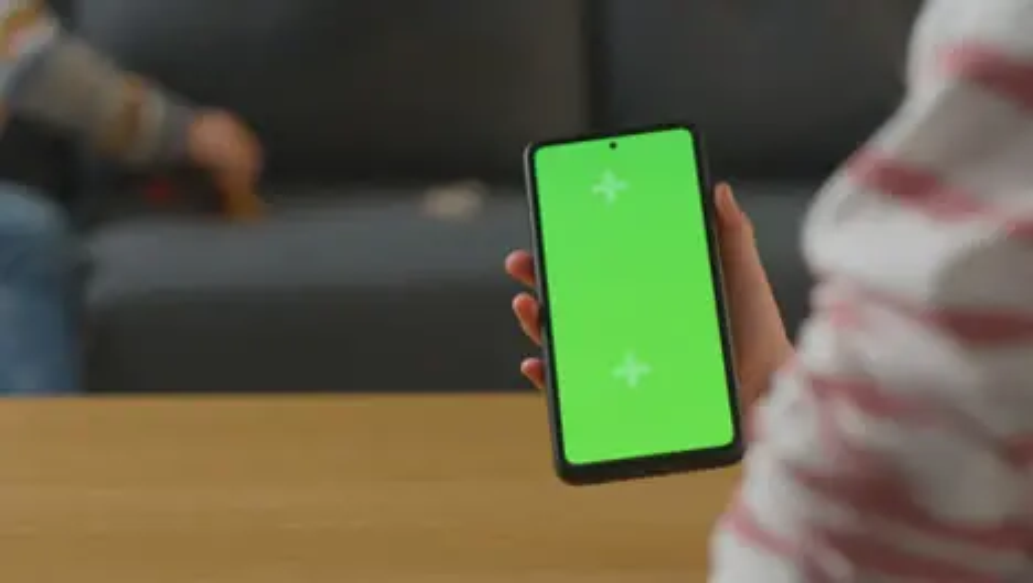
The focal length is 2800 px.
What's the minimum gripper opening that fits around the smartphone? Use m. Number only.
0.08

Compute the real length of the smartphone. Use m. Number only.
0.15

